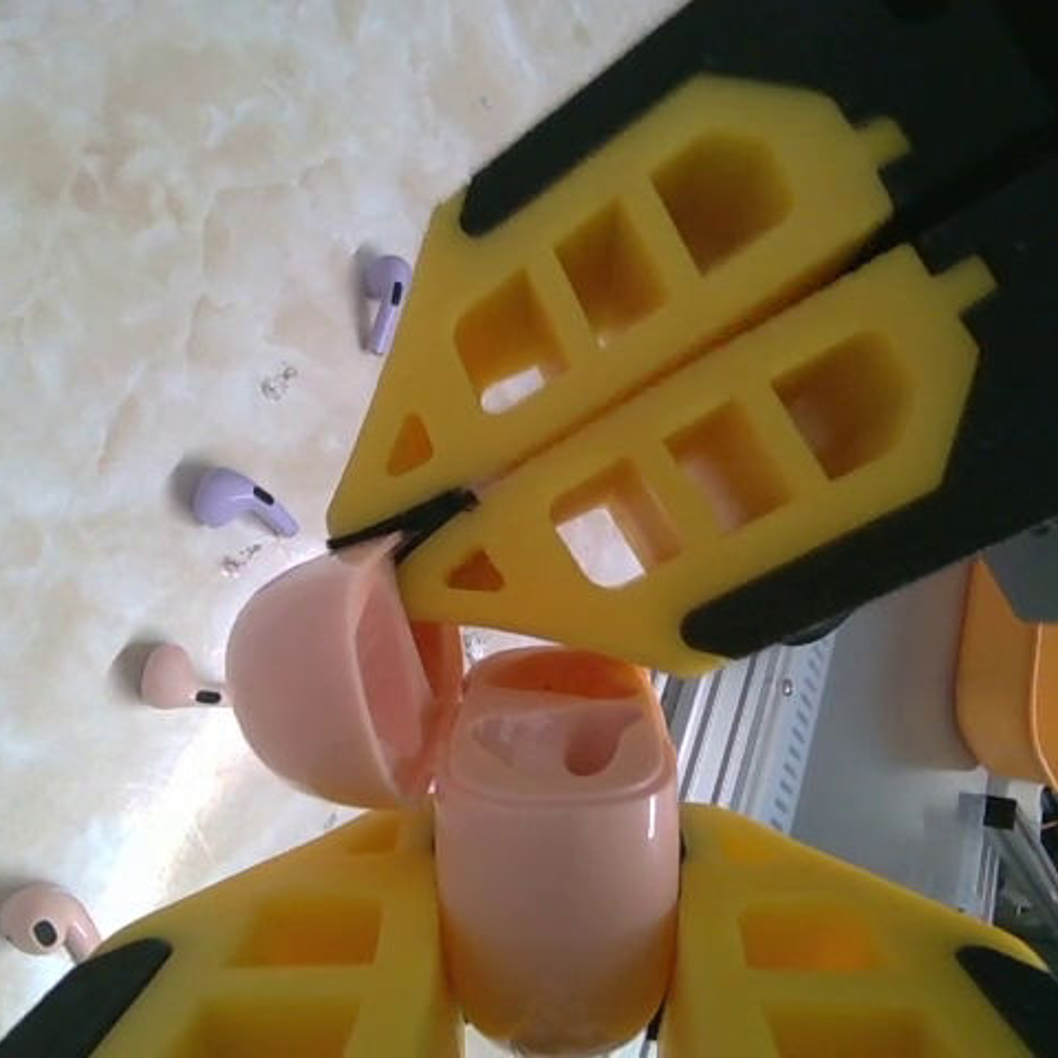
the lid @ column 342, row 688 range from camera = 3.0 inches
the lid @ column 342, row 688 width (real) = 0.9 inches
